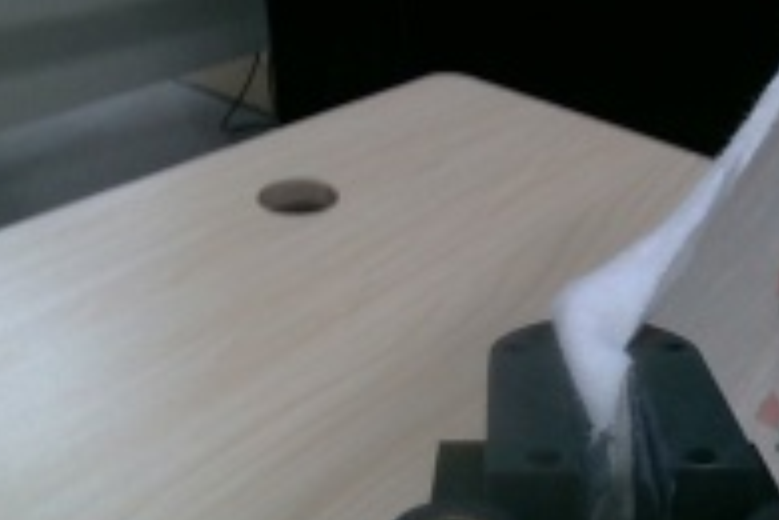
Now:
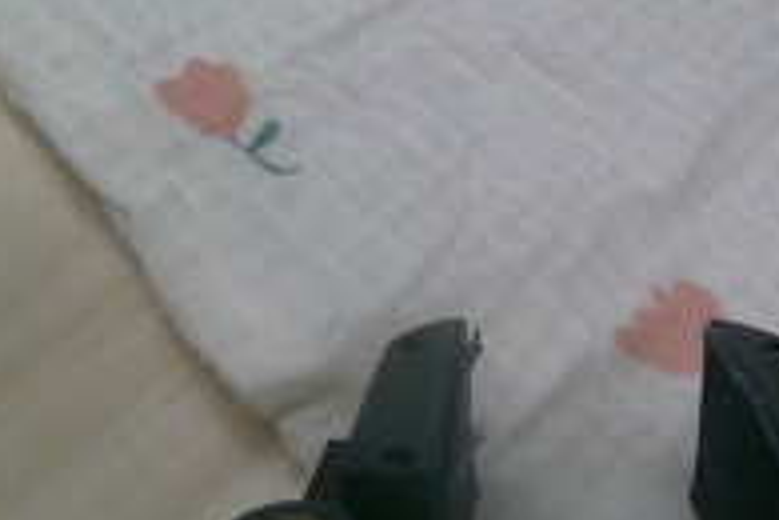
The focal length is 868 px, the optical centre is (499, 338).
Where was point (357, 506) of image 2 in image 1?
on the gripper
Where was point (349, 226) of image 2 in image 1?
out of view
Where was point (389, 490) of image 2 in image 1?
on the gripper
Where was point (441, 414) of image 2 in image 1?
on the gripper
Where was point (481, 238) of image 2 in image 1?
out of view
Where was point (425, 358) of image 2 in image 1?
on the gripper
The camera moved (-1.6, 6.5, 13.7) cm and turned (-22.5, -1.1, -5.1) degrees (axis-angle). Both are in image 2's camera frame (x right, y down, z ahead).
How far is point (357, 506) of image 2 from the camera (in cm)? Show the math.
Match in image 1: it moves with the camera, so can't triangulate
Depth by eye ≈ 7.0 cm
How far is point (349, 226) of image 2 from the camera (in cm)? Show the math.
Match in image 1: out of view, so can't triangulate
Depth by eye ≈ 11.3 cm
